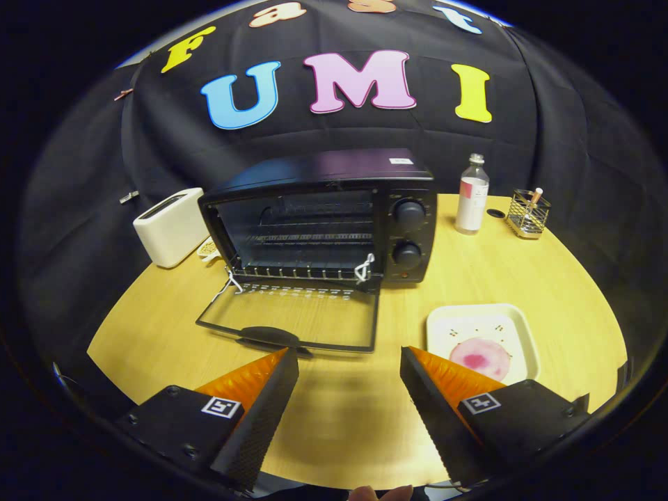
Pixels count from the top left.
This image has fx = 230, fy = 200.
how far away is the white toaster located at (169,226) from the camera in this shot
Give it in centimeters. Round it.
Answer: 47 centimeters
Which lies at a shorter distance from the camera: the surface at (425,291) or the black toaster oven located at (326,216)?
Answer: The surface at (425,291)
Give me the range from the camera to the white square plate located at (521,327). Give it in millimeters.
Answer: 225 millimeters
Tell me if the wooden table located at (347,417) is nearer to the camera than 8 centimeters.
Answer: No
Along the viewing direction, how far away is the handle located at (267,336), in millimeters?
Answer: 259 millimeters
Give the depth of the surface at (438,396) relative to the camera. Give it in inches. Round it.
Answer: 3 inches
